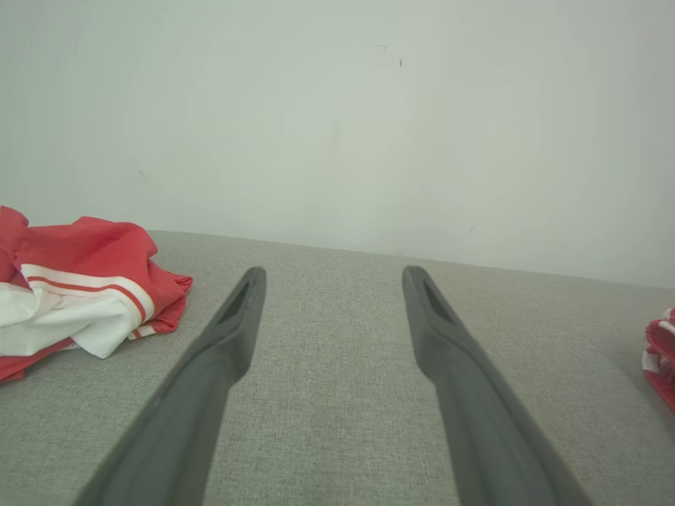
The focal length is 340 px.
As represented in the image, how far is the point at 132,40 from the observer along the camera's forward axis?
0.500 meters

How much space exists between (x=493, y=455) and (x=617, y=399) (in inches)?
11.51

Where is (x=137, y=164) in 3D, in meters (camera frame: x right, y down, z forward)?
(-0.339, -0.151, 0.567)

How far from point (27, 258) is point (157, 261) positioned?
150mm

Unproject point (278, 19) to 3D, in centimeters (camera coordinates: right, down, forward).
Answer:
(-8.5, -33.7, 49.5)

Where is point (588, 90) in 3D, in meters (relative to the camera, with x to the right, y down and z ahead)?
(0.393, -0.256, 0.539)

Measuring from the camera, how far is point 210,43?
504mm

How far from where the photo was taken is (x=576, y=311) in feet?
1.251

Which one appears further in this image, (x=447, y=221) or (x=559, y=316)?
(x=447, y=221)

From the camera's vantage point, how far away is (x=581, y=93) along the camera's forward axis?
1.772ft

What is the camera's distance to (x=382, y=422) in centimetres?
22.0

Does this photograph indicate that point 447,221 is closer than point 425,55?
No

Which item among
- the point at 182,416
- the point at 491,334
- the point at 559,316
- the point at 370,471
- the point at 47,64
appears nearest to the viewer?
the point at 182,416

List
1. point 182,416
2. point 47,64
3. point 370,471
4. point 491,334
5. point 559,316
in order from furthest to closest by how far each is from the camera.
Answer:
point 47,64 > point 559,316 > point 491,334 > point 370,471 > point 182,416

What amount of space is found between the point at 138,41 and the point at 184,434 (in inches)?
24.56

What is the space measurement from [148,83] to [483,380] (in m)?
0.626

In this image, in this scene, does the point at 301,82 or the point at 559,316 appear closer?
the point at 559,316

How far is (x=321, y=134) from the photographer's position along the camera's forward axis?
1.825 feet

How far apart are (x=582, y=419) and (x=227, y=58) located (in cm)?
60.3

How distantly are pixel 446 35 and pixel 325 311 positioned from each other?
45.2 centimetres

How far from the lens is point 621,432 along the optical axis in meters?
0.236

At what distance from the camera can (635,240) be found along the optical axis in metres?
0.637

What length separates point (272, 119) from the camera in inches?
21.52
